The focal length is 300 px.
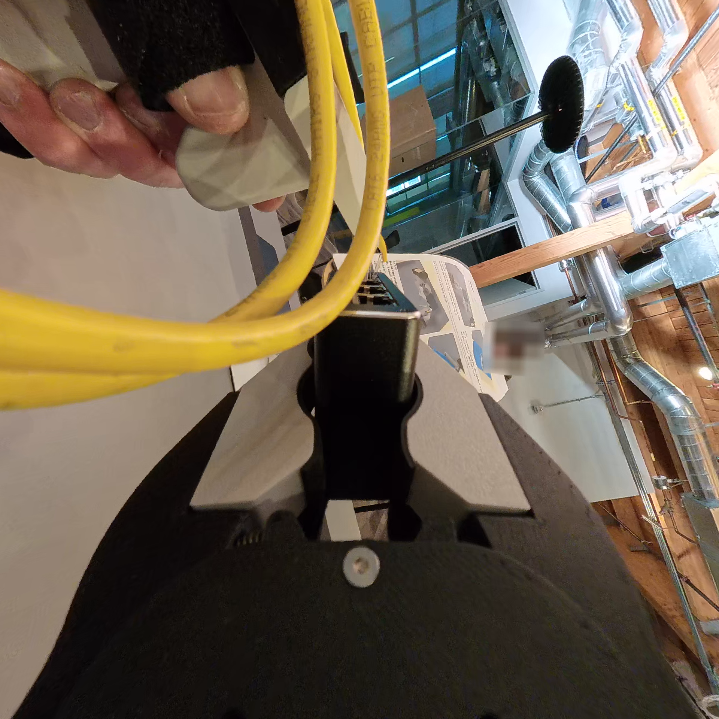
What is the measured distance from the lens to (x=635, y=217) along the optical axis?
2.16 m

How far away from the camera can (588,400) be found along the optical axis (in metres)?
4.10

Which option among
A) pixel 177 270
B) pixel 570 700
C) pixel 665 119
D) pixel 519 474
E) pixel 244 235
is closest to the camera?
pixel 570 700

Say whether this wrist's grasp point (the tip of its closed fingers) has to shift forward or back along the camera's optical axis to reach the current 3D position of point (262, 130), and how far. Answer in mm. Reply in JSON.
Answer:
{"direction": "back", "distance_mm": 56}

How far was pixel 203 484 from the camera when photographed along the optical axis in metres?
0.07

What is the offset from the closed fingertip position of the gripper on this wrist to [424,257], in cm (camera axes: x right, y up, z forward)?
(11.0, 16.1, 36.5)

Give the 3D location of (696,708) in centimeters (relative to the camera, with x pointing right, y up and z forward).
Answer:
(462.2, -478.7, 414.0)

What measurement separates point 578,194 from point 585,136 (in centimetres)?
111.0

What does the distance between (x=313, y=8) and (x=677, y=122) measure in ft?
11.64

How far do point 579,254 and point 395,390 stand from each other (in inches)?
125.14

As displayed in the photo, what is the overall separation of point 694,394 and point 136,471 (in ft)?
15.88

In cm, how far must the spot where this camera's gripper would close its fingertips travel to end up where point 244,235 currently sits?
51.7

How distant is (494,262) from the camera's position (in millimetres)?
2643

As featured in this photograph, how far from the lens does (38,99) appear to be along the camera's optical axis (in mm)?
98

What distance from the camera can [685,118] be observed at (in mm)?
2180

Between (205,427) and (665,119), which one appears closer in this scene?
(205,427)

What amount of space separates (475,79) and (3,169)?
6.23 metres

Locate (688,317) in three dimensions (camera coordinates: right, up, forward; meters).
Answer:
(2.575, 0.327, 2.361)

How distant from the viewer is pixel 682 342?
10.694 feet

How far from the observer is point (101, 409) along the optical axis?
0.25m

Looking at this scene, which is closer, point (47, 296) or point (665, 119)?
point (47, 296)

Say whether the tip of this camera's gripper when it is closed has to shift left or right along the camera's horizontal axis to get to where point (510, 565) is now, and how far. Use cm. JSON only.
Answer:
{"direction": "right", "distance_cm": 2.5}

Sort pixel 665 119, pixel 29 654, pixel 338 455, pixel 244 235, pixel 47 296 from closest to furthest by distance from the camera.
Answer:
pixel 338 455, pixel 29 654, pixel 47 296, pixel 244 235, pixel 665 119

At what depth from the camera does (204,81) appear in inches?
3.41

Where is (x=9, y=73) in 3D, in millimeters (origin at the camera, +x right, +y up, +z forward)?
(-107, 87, 92)

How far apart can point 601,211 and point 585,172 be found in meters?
0.85

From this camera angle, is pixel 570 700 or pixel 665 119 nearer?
pixel 570 700
